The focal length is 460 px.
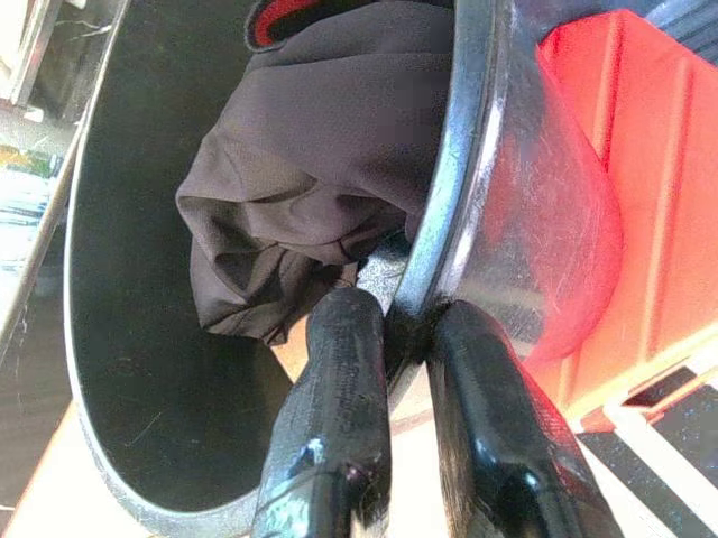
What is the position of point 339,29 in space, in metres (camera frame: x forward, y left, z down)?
(0.162, 0.008, -0.088)

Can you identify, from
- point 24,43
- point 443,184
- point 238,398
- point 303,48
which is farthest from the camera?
point 24,43

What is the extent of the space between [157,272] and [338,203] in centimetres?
17.0

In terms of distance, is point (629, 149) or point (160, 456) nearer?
point (160, 456)

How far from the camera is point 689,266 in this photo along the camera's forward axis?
11.27 inches

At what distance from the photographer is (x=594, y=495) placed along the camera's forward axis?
0.057 m

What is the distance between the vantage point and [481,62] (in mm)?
95

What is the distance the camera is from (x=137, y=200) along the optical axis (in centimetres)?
29.8

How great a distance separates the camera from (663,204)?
0.989 ft

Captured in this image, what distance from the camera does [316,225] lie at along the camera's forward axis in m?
0.212

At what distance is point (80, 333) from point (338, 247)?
0.520 ft

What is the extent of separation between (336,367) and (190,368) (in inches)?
9.21

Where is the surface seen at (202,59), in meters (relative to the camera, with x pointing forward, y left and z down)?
(0.290, 0.103, -0.137)

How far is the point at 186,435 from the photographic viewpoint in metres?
0.229

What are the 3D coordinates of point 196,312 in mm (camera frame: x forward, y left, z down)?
(302, 110, 27)

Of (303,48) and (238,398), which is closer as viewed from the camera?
(303,48)

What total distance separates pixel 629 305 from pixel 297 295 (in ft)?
0.736

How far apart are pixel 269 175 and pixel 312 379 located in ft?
0.495

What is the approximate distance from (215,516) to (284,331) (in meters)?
0.178

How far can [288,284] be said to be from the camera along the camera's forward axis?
0.276m

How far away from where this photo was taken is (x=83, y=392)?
0.750 feet

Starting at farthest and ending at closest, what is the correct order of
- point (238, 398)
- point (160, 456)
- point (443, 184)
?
point (238, 398)
point (160, 456)
point (443, 184)
